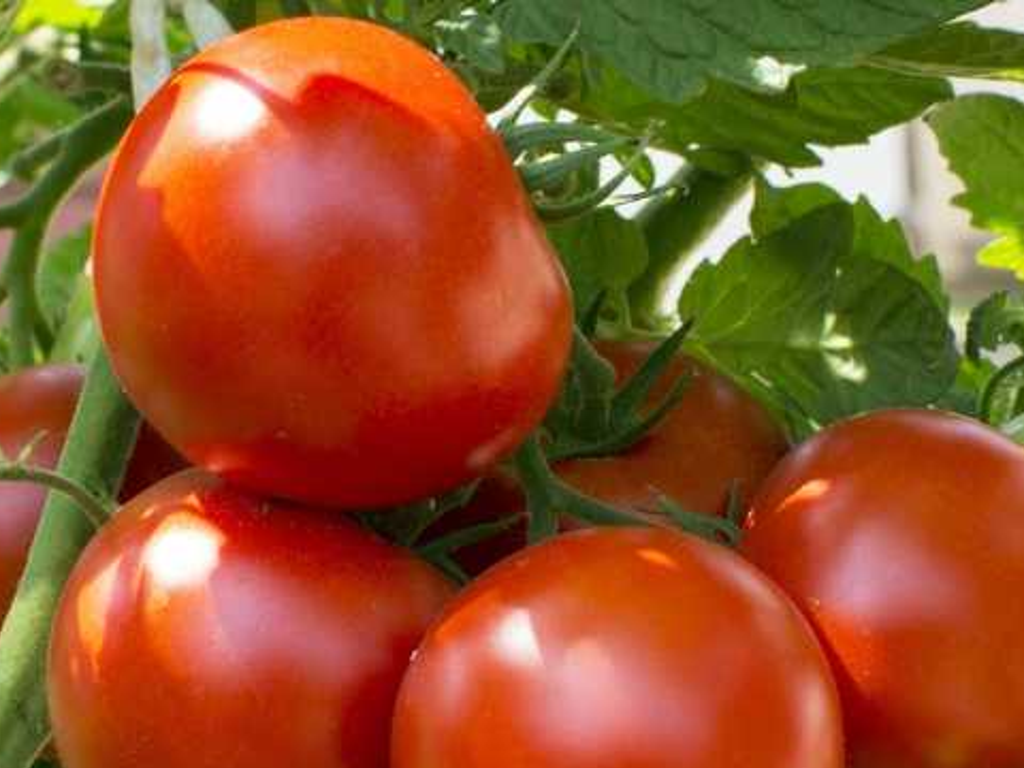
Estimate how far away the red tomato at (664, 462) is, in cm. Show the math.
Edge pixels: (654, 345), (461, 565)
True size ~ 4.8 cm
Apparent size = sqrt((654 - 461)**2 + (565 - 345)**2) = 293 px
Focal length ~ 4830 px
Depth = focal length * true size / apparent size = 4830 * 4.8 / 293 = 79.1 cm
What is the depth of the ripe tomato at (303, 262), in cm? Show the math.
Edge pixels: (334, 15), (334, 509)
True size ~ 7.4 cm
Apparent size = 509 - 15 = 494 px
Depth = focal length * true size / apparent size = 4830 * 7.4 / 494 = 72.4 cm
